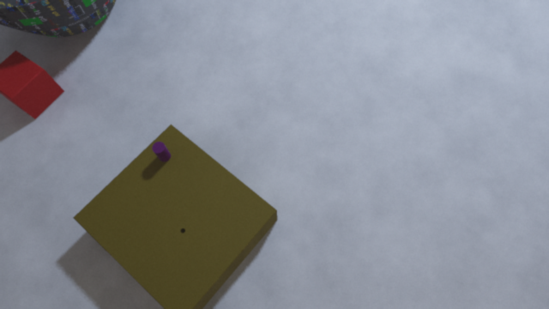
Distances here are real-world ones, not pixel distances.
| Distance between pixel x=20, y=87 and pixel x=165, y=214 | 22 cm |
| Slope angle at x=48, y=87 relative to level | 90° |
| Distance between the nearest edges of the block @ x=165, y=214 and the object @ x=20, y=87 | 15 cm |
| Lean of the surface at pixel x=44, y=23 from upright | 25° |
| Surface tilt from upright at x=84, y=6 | 24° |
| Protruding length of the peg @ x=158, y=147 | 2 cm |
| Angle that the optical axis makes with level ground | 67° |
